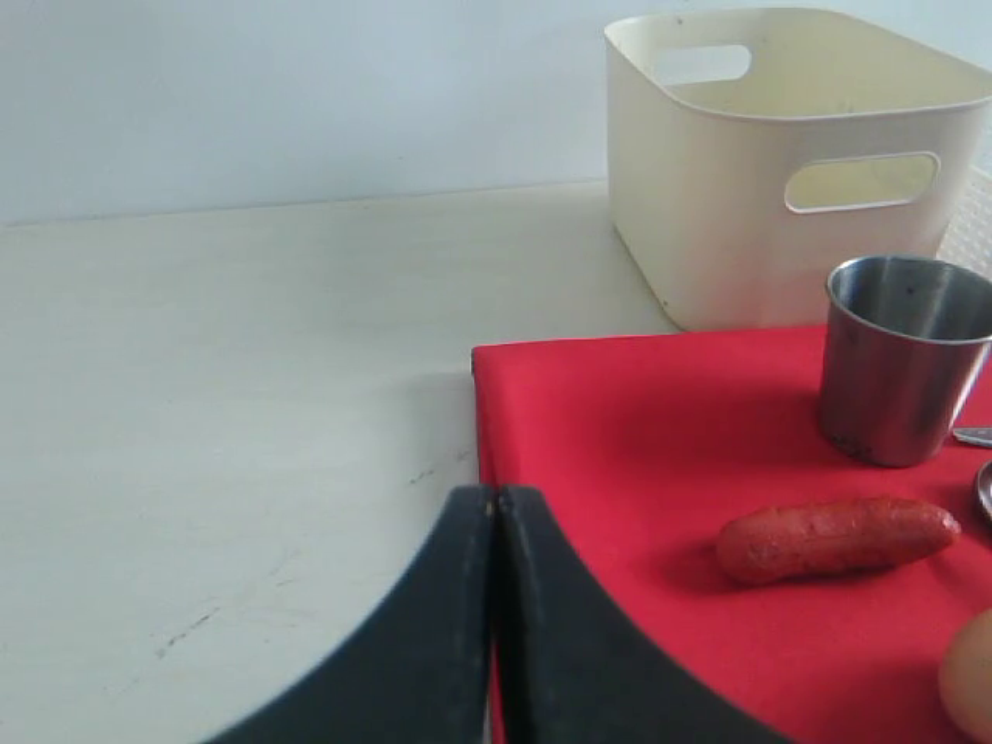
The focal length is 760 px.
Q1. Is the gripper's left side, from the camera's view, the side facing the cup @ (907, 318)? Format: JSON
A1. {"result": "no"}

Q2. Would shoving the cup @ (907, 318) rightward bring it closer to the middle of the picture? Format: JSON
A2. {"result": "no"}

